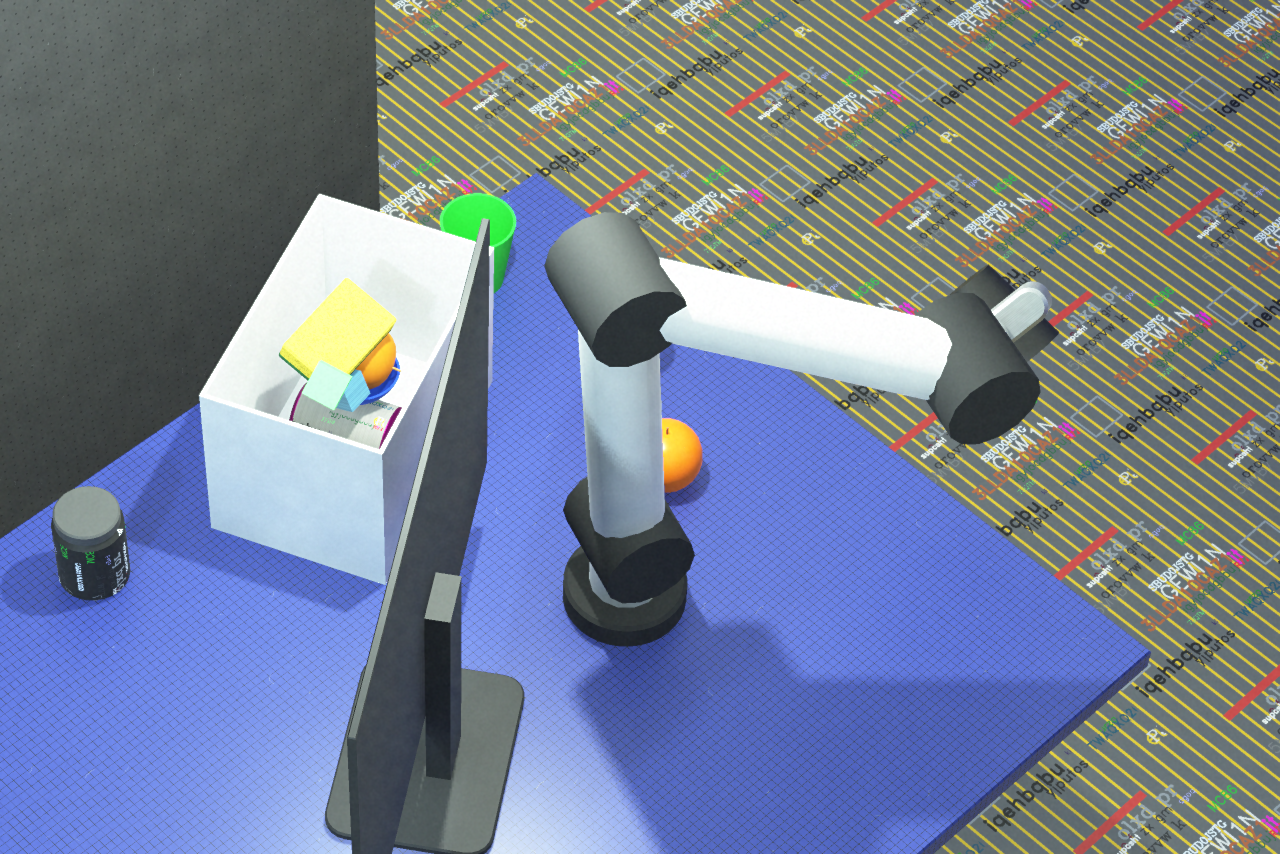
[INFO] the jar at (x=90, y=543) range from camera (feet): 11
[INFO] depth reading for the monitor at (x=414, y=679) (feet): 11
[INFO] camera range to the sponge at (x=338, y=332) (feet): 12
[INFO] estimated depth of the block at (x=327, y=384) (feet): 11
[INFO] farther from viewpoint the spot at pixel (x=325, y=294) vs the spot at pixel (x=942, y=446): spot at pixel (x=942, y=446)
[INFO] the spot at pixel (x=553, y=526) distance to camera (feet): 12
